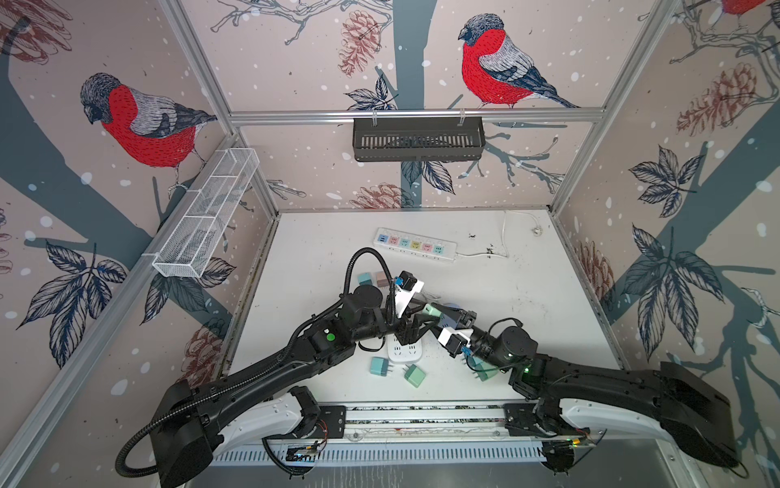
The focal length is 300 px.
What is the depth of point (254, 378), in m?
0.461
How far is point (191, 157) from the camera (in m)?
0.818
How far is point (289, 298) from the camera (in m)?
0.982
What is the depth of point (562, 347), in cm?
87.6
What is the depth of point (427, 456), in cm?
70.7
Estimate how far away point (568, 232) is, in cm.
118.4
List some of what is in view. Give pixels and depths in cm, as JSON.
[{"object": "teal charger", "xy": [380, 366], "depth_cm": 82.0}, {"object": "white power strip cable", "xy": [520, 212], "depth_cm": 120.0}, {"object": "long white power strip", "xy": [413, 243], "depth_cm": 108.8}, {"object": "white wire mesh basket", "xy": [198, 236], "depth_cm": 74.5}]
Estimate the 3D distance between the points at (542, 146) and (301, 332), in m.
0.993
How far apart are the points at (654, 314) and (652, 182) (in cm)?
34.3
